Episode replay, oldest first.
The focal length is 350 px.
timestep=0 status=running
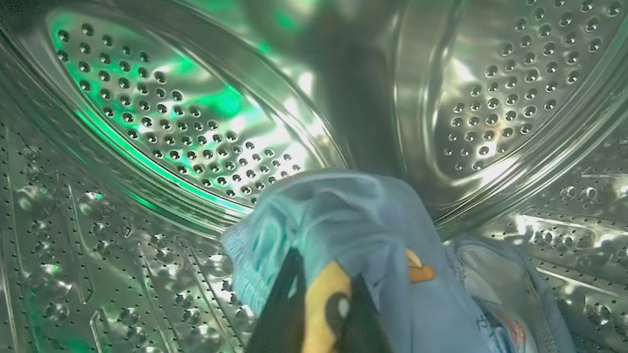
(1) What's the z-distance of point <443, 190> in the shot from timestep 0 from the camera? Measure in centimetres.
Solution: about 32.2 centimeters
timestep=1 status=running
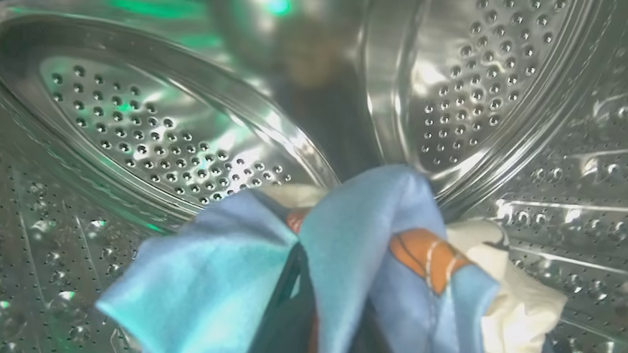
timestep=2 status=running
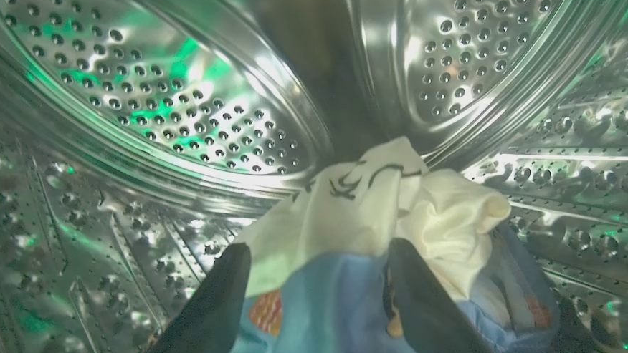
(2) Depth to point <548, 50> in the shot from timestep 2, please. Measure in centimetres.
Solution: about 25.9 centimeters
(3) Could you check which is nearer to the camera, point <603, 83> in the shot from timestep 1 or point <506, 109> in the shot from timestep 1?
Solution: point <603, 83> in the shot from timestep 1
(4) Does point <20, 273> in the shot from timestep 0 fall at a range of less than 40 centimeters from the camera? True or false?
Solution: true
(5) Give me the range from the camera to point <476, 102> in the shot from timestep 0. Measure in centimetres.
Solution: about 27.7 centimeters
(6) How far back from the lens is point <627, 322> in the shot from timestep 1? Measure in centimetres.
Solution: about 19.8 centimeters
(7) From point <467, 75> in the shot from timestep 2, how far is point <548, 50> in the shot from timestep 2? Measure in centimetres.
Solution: about 6.0 centimeters
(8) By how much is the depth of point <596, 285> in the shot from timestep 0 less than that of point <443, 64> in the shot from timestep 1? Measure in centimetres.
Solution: 5.6 centimeters
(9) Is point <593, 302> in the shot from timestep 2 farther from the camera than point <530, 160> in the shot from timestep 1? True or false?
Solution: false
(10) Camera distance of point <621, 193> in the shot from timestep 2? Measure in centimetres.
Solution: about 20.1 centimeters
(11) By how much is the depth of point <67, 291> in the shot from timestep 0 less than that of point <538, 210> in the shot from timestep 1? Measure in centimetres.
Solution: 4.0 centimeters
